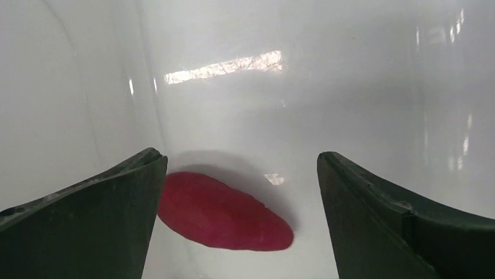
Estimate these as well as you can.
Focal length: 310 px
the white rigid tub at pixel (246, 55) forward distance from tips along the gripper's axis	10.3 centimetres
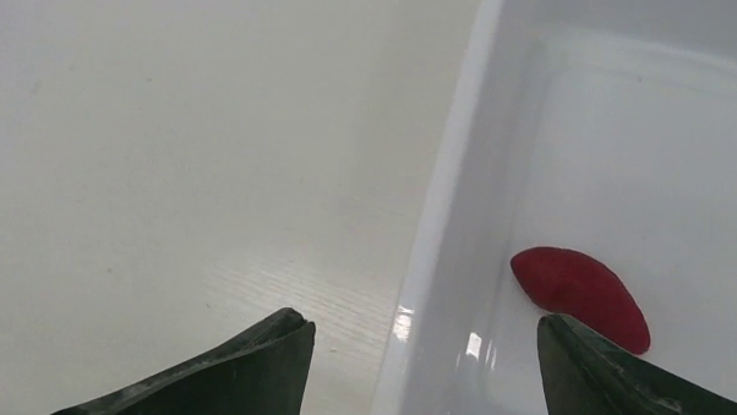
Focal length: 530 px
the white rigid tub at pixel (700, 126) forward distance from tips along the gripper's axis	29.1 centimetres
